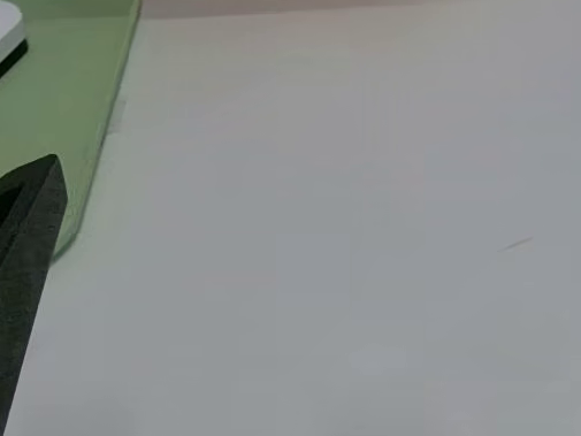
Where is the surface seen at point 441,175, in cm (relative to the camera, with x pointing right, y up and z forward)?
(7.3, 2.1, 36.5)

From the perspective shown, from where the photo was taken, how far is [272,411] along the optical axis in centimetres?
28.1

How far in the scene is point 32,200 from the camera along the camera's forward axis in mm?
106

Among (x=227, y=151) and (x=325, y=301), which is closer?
(x=325, y=301)

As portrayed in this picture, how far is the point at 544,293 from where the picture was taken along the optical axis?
31.1cm

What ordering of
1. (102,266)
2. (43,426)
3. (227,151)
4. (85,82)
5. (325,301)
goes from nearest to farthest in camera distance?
1. (43,426)
2. (325,301)
3. (102,266)
4. (227,151)
5. (85,82)

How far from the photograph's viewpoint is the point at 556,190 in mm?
353

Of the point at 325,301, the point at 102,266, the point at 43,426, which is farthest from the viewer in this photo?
the point at 102,266

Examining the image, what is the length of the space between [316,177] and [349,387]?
0.388 ft

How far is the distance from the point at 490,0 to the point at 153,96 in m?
0.223

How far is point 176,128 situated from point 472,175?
15.7 cm

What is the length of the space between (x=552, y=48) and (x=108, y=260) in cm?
27.9

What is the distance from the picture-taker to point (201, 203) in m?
0.361

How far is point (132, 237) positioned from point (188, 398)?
0.303 feet

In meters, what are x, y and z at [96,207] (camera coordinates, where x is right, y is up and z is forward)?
(-0.095, 0.005, 0.363)

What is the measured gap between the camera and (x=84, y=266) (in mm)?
337

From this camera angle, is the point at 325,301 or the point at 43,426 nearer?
the point at 43,426

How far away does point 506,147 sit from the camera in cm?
37.6

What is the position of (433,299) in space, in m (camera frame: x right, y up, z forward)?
(0.059, -0.034, 0.313)

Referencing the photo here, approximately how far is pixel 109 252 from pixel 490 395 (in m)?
0.176

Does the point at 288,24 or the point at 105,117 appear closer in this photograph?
the point at 105,117

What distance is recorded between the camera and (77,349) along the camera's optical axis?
12.03 inches

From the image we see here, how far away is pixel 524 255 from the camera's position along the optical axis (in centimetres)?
32.7
